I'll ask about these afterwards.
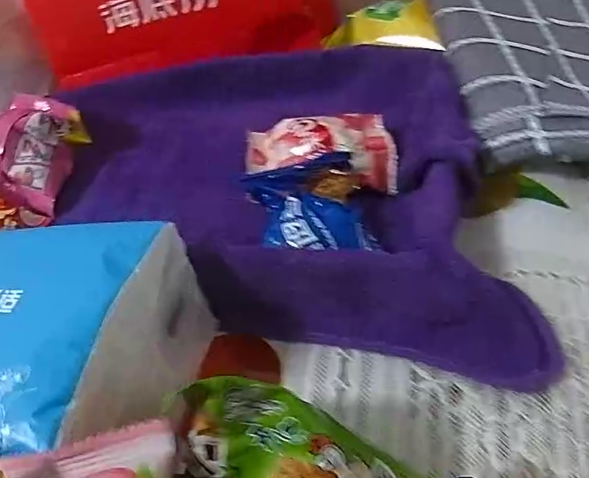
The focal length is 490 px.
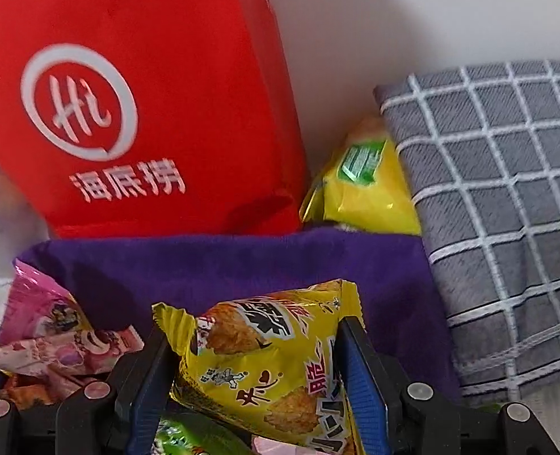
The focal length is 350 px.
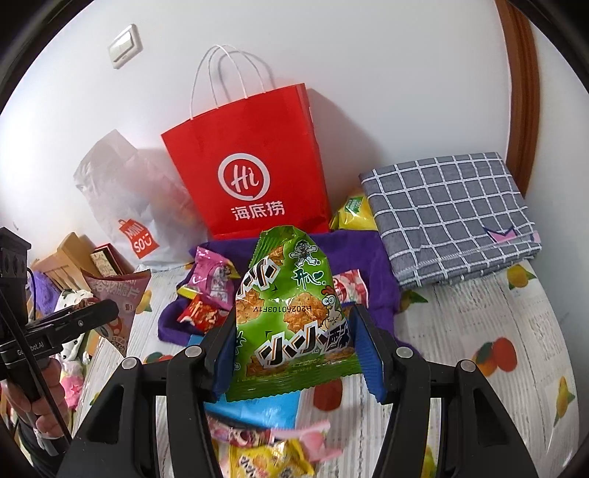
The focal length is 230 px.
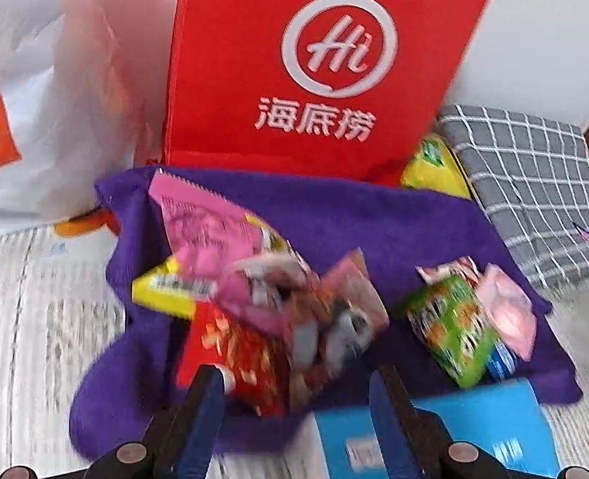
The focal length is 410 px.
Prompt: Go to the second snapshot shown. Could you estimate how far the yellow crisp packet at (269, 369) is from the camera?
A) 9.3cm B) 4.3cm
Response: A

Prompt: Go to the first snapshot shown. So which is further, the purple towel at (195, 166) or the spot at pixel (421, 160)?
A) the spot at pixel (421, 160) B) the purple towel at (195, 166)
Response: B

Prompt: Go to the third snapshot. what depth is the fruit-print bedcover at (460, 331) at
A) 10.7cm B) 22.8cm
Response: B

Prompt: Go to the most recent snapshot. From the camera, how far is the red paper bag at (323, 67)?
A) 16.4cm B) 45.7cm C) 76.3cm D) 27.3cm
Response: D

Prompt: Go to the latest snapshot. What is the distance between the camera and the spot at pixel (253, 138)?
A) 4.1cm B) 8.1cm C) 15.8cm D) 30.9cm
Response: D

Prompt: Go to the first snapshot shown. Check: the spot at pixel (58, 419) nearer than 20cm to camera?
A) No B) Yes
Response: B

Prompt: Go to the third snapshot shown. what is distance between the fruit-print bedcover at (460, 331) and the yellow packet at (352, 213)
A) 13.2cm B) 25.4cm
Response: B

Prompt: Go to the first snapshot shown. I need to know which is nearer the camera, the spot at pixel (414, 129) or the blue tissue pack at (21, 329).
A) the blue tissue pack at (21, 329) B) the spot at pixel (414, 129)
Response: A

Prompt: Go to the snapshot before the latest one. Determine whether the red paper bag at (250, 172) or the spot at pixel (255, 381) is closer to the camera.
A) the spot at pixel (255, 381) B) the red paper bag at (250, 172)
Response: A

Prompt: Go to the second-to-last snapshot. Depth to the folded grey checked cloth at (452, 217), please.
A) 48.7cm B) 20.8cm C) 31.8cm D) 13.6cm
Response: C

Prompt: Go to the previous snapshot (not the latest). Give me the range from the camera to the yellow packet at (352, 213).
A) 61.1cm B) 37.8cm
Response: B

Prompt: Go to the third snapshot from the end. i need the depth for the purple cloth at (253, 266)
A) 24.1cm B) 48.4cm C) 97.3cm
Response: A

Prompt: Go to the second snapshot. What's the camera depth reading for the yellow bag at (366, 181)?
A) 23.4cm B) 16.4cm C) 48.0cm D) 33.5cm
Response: A

